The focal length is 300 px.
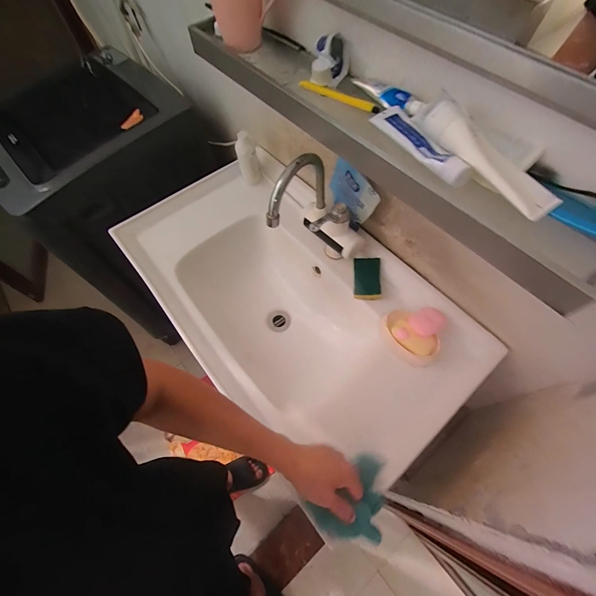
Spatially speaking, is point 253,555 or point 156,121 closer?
point 156,121

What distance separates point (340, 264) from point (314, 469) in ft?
1.444

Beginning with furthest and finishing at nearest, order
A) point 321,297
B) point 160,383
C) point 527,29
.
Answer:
point 527,29
point 321,297
point 160,383

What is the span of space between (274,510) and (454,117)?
129.1 centimetres

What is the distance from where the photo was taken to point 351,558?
103.2 centimetres

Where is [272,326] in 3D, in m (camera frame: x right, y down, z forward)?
(-0.067, 0.075, 0.800)

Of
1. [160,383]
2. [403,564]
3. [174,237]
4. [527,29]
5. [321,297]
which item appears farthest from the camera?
[527,29]

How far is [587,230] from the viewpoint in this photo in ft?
1.054

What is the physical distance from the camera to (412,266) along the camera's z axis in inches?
25.45

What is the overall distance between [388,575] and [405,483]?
0.546m

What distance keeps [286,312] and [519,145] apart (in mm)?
579

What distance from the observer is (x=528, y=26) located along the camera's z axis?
1281mm

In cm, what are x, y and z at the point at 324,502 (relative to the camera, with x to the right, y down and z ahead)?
(3.5, 26.8, 39.4)

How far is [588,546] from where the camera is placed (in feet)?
0.806

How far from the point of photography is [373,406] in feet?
1.739

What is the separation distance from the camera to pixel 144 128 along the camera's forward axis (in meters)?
0.850

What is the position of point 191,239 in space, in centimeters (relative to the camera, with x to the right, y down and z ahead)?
(-29.7, -16.4, 84.2)

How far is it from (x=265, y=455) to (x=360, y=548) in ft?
3.104

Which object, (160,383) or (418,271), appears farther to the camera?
(418,271)

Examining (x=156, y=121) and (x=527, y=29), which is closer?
(x=156, y=121)

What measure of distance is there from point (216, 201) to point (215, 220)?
5.3 cm

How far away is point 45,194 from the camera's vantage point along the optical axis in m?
0.697

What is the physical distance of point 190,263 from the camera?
0.768m
